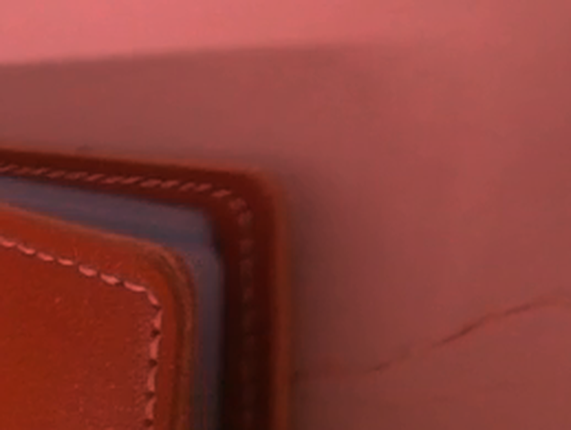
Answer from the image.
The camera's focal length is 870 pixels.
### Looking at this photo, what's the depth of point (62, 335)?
3.4 in

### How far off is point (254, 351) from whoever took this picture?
3.6 in

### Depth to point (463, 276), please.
3.8 in

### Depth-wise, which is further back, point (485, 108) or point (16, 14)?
Point (16, 14)

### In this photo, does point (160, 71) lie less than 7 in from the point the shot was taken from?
Yes

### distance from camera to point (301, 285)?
4.1 in

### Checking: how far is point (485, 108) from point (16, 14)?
2.5 in

